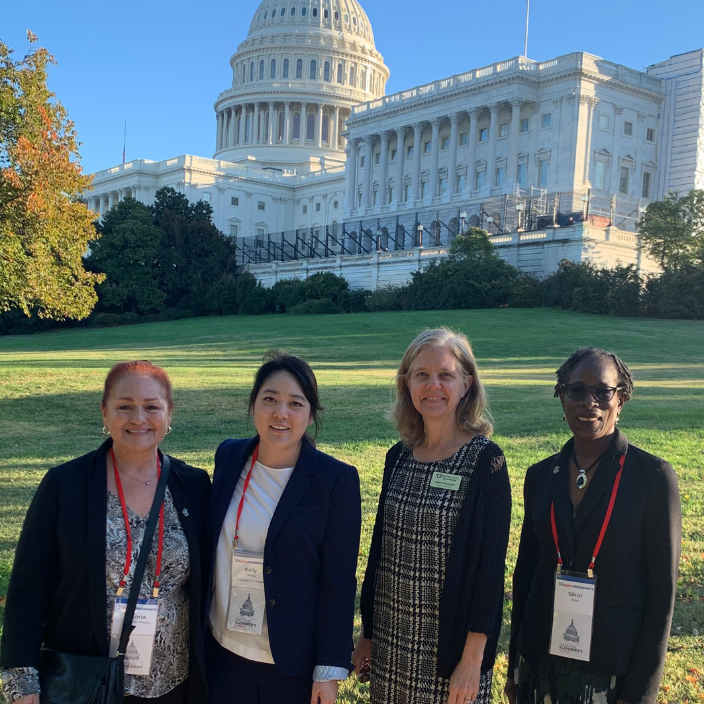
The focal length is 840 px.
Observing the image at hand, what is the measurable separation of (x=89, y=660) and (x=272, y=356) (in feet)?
4.76

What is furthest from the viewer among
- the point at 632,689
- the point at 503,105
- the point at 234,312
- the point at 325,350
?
the point at 503,105

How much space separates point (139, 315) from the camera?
50.9 meters

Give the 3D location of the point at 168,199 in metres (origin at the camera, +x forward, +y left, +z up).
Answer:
(56.92, 12.47, 10.40)

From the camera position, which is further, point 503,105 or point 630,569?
point 503,105

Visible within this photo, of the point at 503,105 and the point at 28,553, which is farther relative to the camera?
the point at 503,105

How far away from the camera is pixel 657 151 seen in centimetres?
6447

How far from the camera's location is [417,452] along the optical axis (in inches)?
152

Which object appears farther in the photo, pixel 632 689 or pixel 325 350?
pixel 325 350

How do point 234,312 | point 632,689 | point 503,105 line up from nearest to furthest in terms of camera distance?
point 632,689 < point 234,312 < point 503,105

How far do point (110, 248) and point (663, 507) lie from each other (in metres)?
50.7

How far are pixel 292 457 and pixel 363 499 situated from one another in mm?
5408

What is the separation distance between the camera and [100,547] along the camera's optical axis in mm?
3300

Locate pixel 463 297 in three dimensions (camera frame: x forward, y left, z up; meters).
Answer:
(39.90, -5.30, 2.59)

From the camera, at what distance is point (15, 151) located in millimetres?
15686

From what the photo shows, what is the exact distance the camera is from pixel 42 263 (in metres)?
16.4

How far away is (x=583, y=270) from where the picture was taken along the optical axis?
38.4m

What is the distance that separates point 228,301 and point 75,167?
35.3 metres

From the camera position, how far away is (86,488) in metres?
3.39

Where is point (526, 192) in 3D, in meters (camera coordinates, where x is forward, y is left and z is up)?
(60.36, -12.56, 11.51)

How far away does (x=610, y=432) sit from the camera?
359 cm

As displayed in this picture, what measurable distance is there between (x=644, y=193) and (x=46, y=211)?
187 feet

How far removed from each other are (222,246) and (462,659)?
54.5 metres
